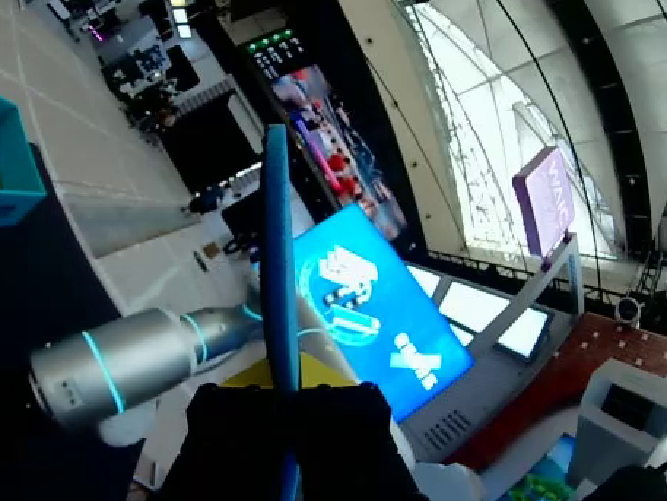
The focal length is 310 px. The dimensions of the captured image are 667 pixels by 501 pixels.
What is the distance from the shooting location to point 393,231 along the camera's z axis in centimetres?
767.0

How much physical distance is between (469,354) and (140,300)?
278.1cm

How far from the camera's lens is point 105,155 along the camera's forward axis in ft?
10.555

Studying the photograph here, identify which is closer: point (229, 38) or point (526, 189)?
point (526, 189)

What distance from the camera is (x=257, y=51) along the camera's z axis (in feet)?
21.242

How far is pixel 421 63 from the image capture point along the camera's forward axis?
19.472ft

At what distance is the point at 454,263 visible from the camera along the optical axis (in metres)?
5.849

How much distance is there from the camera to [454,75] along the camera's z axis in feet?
17.950

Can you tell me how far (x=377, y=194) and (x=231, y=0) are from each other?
6441mm

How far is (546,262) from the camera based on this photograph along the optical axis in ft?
6.503

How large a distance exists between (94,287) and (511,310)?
2.309 m

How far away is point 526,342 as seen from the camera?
7.661 feet

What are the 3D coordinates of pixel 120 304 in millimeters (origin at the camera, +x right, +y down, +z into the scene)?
(-945, 259, 1134)

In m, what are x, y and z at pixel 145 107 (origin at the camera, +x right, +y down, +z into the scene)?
(-4.227, -3.278, 5.543)

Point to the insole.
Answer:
[278, 256]

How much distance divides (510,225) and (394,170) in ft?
10.237

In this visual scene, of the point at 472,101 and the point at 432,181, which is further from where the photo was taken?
the point at 432,181

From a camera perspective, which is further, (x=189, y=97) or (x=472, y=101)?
(x=189, y=97)
